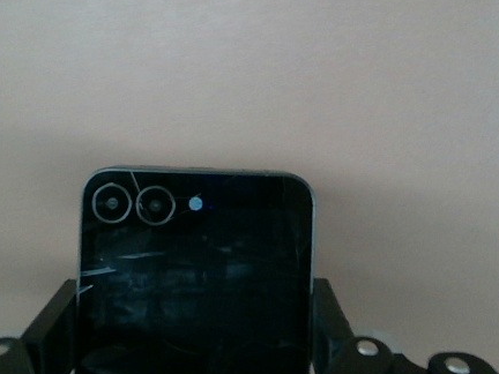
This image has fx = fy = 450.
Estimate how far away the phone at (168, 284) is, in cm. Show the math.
Actual size ≈ 7.4 cm
Edges: (77, 282), (310, 289)
Size in the image = √((310 − 77)² + (289 − 282)²) = 233 px
Depth = focal length × actual size ÷ size in the image = 450 × 7.4 ÷ 233 = 14.3 cm
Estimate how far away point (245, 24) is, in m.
0.229
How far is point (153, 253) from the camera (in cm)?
14.0
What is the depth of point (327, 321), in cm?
12.4
